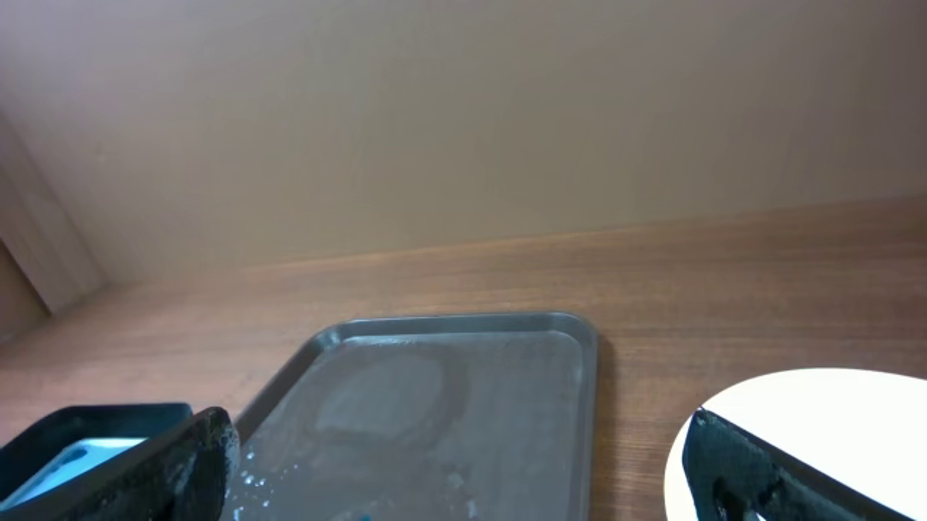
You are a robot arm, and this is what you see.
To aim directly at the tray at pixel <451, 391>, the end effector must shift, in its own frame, down.
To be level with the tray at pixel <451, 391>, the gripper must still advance 239 mm.
